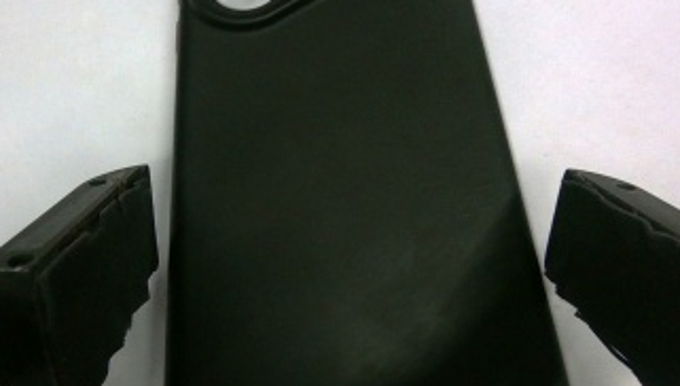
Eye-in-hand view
(1) Give the depth of the spot at (380, 206) relative to the camera.
a) 1.2 in b) 6.9 in c) 2.2 in d) 3.9 in
Solution: d
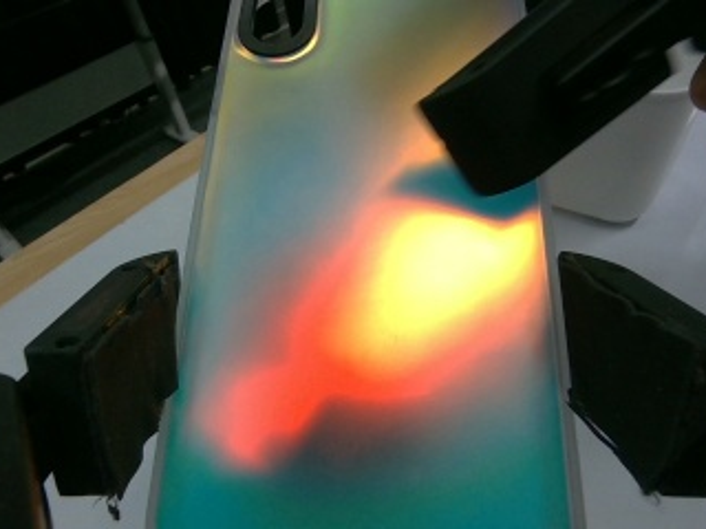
(2) Give the depth of the spot at (133, 135) relative to the camera.
a) 77.5 in b) 212.7 in c) 128.4 in
Solution: a
